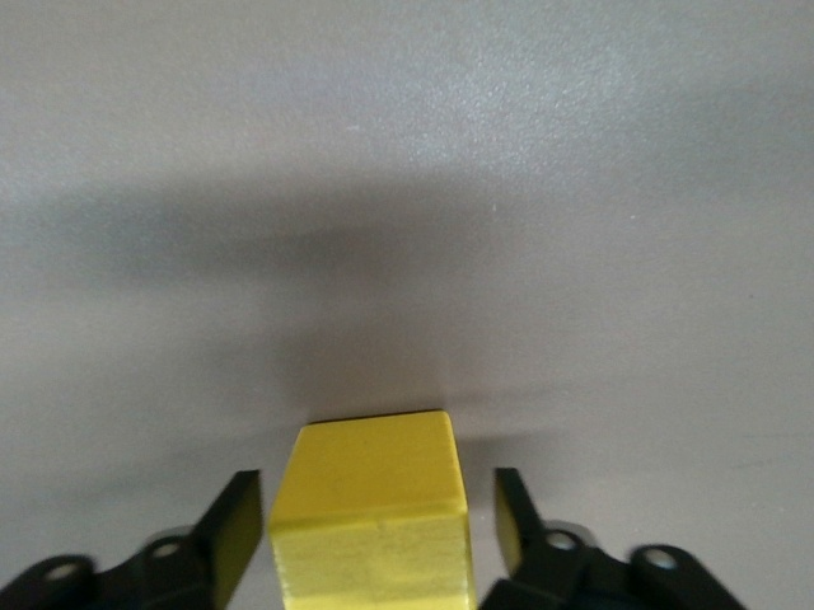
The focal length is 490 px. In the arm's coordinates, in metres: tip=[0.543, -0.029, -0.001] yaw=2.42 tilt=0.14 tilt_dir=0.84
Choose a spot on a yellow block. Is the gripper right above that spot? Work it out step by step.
Yellow block: pixel (377, 477)
Spot straight below the gripper: (377, 486)
Gap right in the picture ~ 0.002 m
Gap up in the picture ~ 0.022 m
Picture right, in the arm's axes = (cos(yaw), sin(yaw)) = (cos(2.42), sin(2.42)) = (-0.751, 0.661)
Picture up, in the arm's axes = (-sin(yaw), cos(yaw)) = (-0.661, -0.751)
Move = gap right * picture right + gap up * picture up = 0.002 * (-0.751, 0.661) + 0.022 * (-0.661, -0.751) = (-0.016, -0.015) m
New position = tip + move = (0.543, -0.029) + (-0.016, -0.015) = (0.527, -0.044) m
Length of the move = sqrt((-0.016)**2 + (-0.015)**2) = 0.022 m
Lined up (within 0.02 m)? 0.022 >= 0.02, so no
